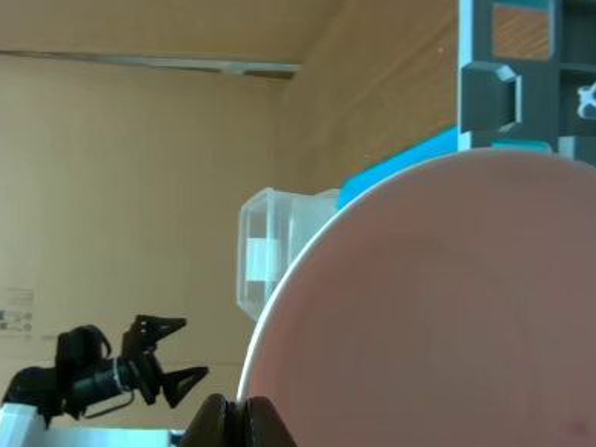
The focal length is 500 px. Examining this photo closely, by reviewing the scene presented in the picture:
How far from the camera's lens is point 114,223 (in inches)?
46.07

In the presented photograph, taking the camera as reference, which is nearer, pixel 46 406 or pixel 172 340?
pixel 46 406

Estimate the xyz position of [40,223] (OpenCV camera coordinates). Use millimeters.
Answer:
(-621, -1, 1138)

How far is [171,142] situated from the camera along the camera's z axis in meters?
1.194

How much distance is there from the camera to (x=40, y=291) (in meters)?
1.138

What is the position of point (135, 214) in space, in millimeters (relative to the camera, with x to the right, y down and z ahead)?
(-396, -23, 1180)

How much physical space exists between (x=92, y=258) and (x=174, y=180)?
0.904 ft

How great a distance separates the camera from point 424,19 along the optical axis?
0.479 meters

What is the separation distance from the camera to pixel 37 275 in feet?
3.730

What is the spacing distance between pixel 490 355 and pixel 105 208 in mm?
1163

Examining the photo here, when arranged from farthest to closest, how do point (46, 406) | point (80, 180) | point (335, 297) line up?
point (80, 180), point (46, 406), point (335, 297)

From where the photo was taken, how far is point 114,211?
1.170m

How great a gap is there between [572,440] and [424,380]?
0.038 m

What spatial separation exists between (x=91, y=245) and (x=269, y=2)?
71.7 cm

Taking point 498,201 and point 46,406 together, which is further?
point 46,406

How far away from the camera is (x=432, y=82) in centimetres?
45.7

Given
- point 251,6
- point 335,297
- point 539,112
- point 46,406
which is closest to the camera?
point 335,297

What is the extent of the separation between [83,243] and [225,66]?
54.5 centimetres

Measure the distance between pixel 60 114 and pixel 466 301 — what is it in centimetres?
122.5

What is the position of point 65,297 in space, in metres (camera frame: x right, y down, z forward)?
(-0.566, 0.179, 1.148)

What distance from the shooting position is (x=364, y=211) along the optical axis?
0.113 metres

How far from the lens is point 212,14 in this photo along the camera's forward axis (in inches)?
32.89

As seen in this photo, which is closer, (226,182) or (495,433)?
(495,433)
